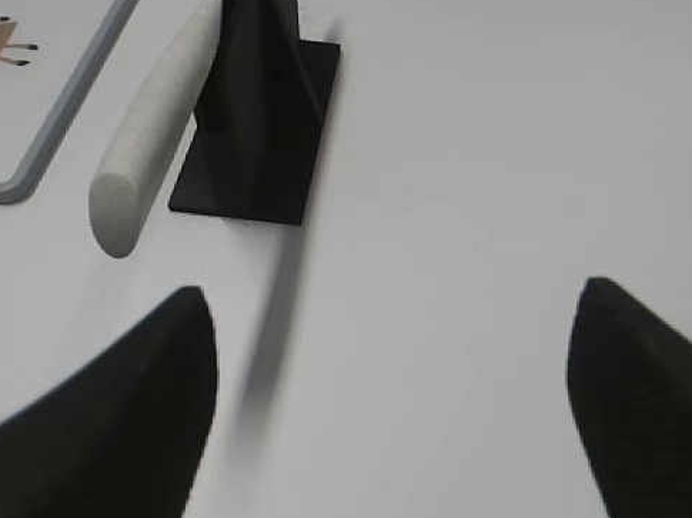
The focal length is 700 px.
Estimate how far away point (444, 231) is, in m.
0.418
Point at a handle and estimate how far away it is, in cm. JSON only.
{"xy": [127, 179], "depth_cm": 24.6}
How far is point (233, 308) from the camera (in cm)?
37.9
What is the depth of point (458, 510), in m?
0.329
